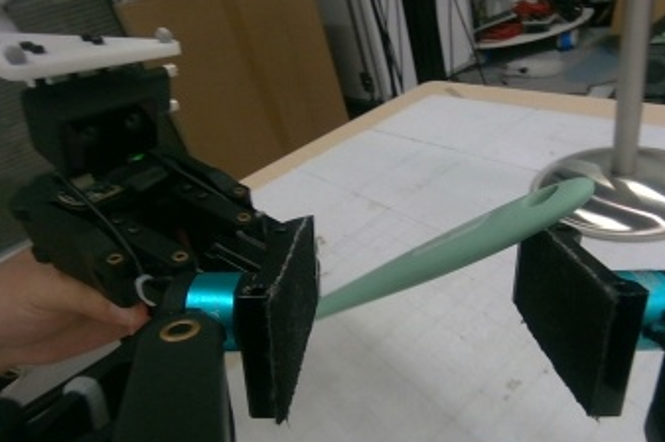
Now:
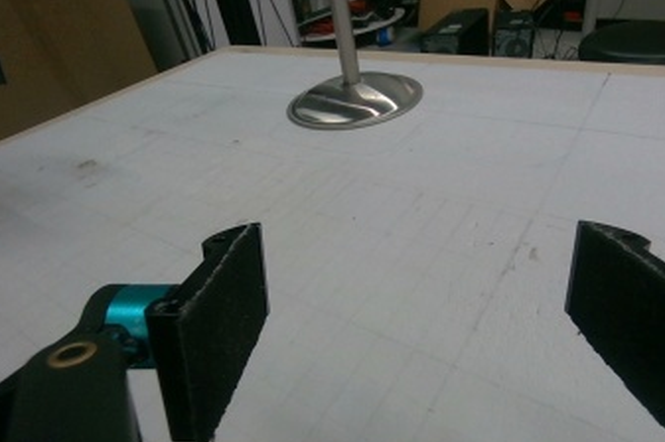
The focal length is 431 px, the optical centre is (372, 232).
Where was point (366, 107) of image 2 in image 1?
[648, 213]
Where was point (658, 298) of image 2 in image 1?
on the gripper
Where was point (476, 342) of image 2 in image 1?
out of view
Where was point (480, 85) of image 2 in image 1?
out of view
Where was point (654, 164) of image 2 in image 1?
out of view
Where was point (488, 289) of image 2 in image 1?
out of view
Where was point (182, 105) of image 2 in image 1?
[401, 169]
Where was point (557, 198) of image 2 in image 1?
out of view
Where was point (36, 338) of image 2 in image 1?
out of view
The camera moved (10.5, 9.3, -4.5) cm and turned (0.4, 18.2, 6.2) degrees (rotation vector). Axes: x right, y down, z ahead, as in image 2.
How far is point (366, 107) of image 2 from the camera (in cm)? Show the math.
In image 1: (648, 213)
Lens distortion: small
Without the rotation = (648, 213) rotated by (-0.4, -18.2, -6.2) degrees = (480, 199)
Parallax in x = 480 - 366 = 114 px
Pixels from centre = 480 - 372 = 108 px
Depth = (focal length * move right - pixels from centre * move ahead) / parallax = (431 * 10.5 - 108 * (-4.5)) / 114 = (4525.5 - (-486)) / 114 = 5011.5 / 114 = 44.0 cm
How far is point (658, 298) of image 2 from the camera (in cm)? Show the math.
In image 1: it moves with the camera, so can't triangulate
Estimated depth: about 7.5 cm
